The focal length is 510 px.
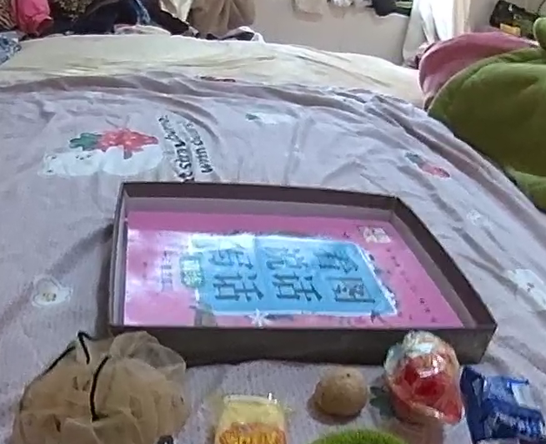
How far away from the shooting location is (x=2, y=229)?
0.439 meters

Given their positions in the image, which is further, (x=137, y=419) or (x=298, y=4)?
(x=298, y=4)

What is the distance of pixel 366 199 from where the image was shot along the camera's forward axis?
0.564 meters

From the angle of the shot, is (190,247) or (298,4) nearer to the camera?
(190,247)

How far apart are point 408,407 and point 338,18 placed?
2.935 m

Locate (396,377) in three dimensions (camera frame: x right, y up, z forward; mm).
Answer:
(79, -91, 304)

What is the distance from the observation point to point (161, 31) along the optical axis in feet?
6.347

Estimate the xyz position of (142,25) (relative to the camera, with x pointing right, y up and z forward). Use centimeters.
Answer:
(-48.5, 83.2, 198.8)

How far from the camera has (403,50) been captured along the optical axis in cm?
303.1

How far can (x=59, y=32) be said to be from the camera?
172.4cm

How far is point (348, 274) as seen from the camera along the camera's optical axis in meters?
0.466

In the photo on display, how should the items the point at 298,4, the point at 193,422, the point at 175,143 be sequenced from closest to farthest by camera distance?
the point at 193,422 → the point at 175,143 → the point at 298,4

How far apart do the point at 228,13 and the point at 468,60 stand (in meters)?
2.001

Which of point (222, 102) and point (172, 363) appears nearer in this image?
point (172, 363)

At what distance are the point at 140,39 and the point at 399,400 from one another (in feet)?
5.019

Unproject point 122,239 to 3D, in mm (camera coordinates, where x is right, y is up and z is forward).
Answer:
(-130, -14, 435)

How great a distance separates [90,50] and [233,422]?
4.487 feet

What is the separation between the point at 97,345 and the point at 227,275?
161 millimetres

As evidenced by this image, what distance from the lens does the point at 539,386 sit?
0.366m

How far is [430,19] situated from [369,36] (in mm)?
404

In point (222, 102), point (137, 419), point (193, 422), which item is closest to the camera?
point (137, 419)

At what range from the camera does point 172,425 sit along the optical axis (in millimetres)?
259

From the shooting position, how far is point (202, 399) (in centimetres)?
30.1
